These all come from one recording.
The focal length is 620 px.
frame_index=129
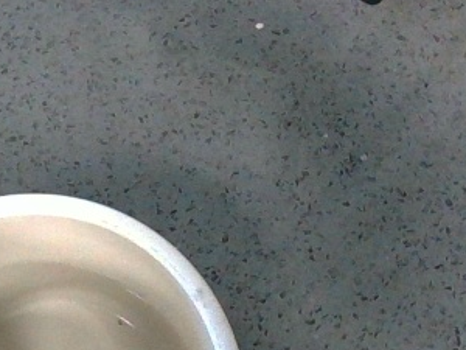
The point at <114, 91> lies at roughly 24.8 centimeters from the camera.
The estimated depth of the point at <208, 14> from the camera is 26.8 centimeters.
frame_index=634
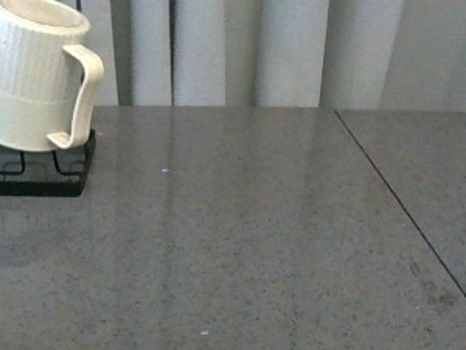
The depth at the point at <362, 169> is 57.9 centimeters.
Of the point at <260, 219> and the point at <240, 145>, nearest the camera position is the point at <260, 219>.
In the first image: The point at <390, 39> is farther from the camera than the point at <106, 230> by 13.1 centimeters.
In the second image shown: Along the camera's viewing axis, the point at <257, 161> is 58.0 centimeters out.
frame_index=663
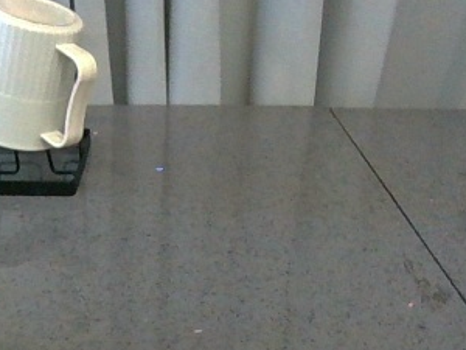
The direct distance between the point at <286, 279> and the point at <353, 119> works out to 33.7 centimeters.
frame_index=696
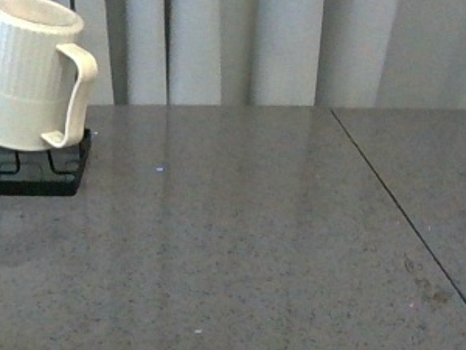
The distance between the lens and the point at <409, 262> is 43.1 centimeters.
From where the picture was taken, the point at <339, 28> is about 70.9 centimeters away.
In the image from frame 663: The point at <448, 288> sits 40.7 centimeters from the camera.
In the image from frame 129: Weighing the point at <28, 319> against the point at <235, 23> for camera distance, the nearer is the point at <28, 319>.
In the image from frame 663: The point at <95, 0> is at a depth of 65.3 centimeters.
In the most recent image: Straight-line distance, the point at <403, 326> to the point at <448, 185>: 21.6 centimeters.
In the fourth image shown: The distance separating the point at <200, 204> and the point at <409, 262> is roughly 15.6 centimeters.
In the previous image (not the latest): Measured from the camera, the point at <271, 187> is 52.6 centimeters away.
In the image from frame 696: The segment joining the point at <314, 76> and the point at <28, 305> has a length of 46.7 centimeters.
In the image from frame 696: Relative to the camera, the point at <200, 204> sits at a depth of 48.6 centimeters.
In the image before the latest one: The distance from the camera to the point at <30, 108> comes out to 42.9 centimeters.
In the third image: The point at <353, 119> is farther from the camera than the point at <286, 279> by 30.0 centimeters.
